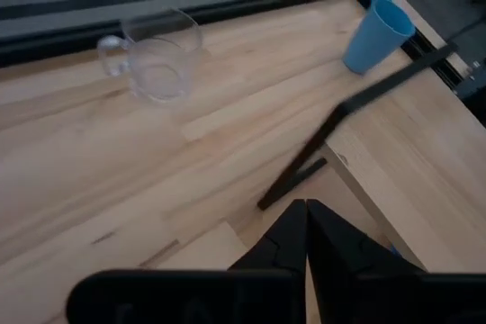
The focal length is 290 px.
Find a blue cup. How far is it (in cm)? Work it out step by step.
Pixel: (386, 28)
Endpoints: (361, 21), (388, 54)
Apparent span = √((388 − 361)² + (54 − 21)²) = 43 px
Real span ≈ 6.6 cm
Distance = focal length × real span / apparent span = 290 × 6.6 / 43 = 44.5 cm
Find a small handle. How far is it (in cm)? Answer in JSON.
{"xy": [110, 43], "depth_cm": 25.9}
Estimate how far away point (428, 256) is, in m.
0.194
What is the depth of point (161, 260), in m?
0.265
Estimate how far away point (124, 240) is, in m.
0.260
